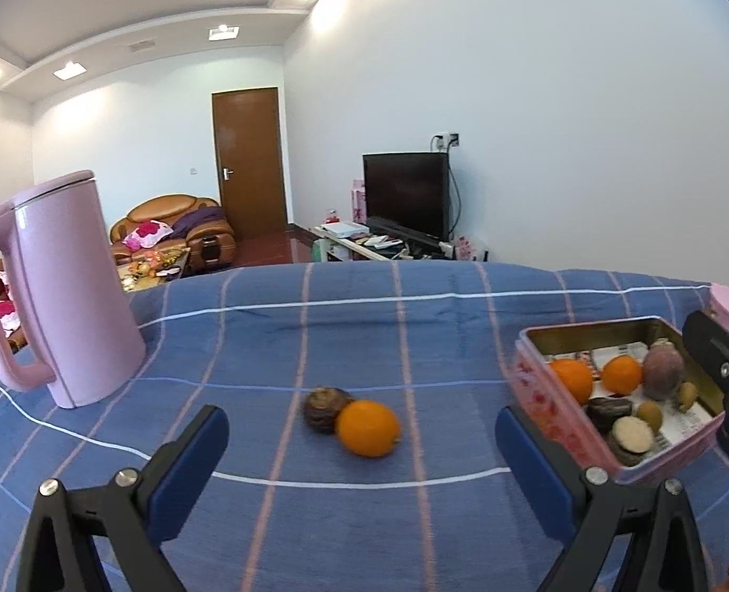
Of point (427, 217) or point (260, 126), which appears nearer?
point (427, 217)

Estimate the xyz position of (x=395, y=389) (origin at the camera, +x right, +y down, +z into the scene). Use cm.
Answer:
(2.5, 7.4, 24.9)

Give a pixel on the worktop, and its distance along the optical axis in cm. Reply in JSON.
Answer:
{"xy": [370, 324], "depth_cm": 29.6}

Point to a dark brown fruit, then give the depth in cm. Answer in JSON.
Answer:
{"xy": [324, 410], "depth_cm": 20.7}

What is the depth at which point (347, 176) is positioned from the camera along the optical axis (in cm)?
260.9

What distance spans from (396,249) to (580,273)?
4.597ft

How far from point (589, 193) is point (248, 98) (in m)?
4.079

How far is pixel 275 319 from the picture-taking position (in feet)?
0.999

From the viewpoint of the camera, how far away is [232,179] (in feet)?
12.251

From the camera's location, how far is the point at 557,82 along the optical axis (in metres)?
0.887

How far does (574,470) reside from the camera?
6.3cm

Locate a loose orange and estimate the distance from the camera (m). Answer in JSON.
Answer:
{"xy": [368, 428], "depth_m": 0.180}

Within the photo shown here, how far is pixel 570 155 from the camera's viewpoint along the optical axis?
966 mm

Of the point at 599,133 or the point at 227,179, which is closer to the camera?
the point at 599,133

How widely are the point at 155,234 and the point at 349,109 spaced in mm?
2205

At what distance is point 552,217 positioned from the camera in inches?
44.17

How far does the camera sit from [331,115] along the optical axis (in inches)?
102.62

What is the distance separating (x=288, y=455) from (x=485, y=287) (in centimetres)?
23.5

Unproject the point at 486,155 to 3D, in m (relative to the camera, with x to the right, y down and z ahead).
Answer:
(0.572, -0.666, 1.340)

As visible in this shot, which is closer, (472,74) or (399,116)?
(472,74)
